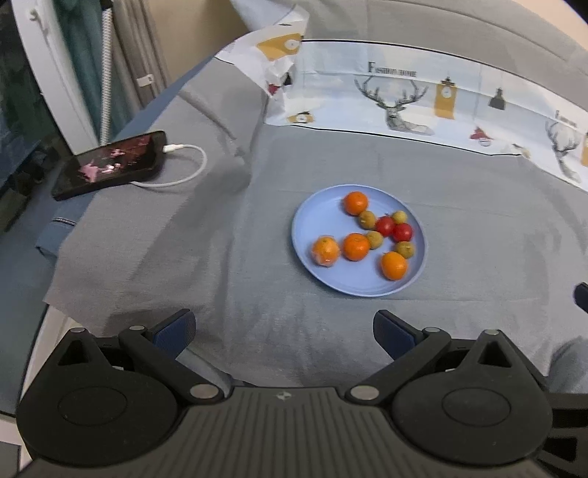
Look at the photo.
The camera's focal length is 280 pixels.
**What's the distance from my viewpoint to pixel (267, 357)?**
~0.306 metres

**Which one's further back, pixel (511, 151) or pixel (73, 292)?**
pixel (511, 151)

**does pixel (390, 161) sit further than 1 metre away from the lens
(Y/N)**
N

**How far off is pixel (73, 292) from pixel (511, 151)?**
~0.869 metres

